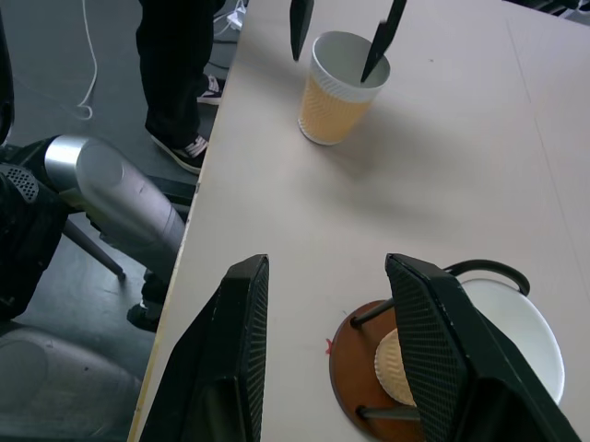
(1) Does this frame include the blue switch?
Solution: No.
